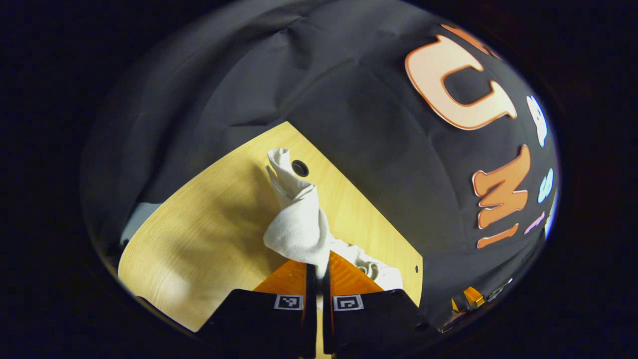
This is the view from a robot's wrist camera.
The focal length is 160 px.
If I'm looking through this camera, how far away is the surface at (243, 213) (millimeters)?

277 mm

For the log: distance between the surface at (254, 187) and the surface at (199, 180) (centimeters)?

12.5 cm

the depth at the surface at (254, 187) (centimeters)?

32.8 cm

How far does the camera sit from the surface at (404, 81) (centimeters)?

30.3 cm

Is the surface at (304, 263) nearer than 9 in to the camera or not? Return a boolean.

true

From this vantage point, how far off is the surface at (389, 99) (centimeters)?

36.0 cm

